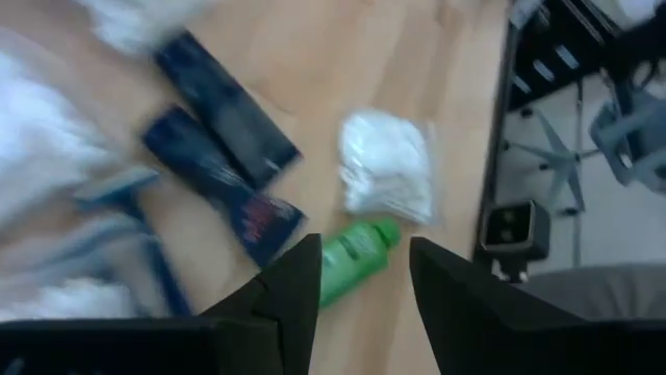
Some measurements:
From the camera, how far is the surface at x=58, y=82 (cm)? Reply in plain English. It's 17.3 cm away.
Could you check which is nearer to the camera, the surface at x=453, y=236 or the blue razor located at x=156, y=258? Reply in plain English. I'd say the blue razor located at x=156, y=258.
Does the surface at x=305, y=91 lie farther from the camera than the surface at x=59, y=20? yes
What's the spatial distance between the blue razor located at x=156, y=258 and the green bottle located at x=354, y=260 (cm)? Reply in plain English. Around 11.1 cm.
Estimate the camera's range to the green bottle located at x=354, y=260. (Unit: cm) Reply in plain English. I'd estimate 21.2 cm.
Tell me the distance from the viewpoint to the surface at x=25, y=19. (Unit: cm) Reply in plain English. Roughly 17.3 cm from the viewpoint.
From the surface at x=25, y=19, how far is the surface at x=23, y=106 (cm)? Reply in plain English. About 6.0 cm.
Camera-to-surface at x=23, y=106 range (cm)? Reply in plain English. Close to 15.0 cm.
